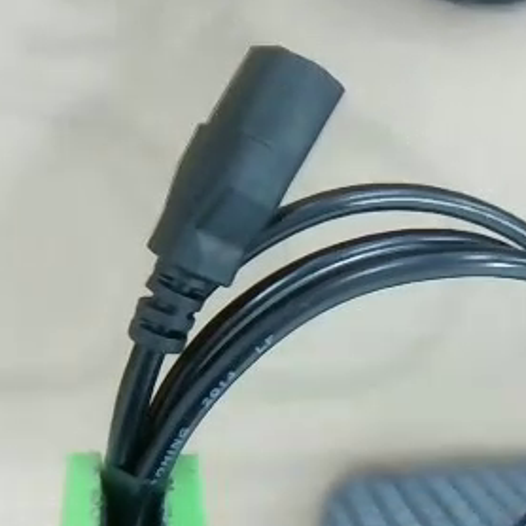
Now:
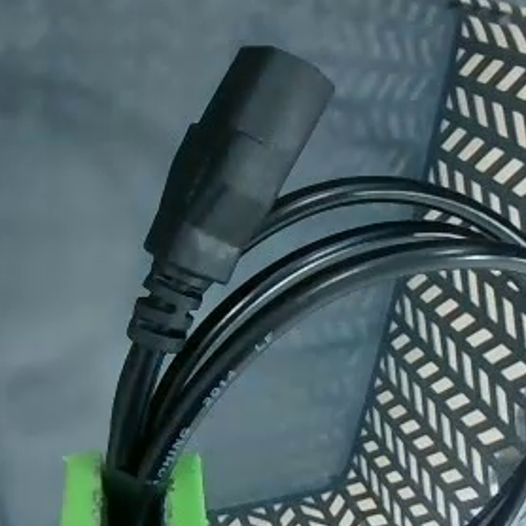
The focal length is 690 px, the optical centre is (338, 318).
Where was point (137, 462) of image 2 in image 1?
on the gripper
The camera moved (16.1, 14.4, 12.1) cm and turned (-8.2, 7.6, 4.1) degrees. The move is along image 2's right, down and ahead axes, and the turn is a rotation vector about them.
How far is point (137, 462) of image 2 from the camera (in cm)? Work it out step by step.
In image 1: it moves with the camera, so can't triangulate
Depth by eye: about 12.9 cm
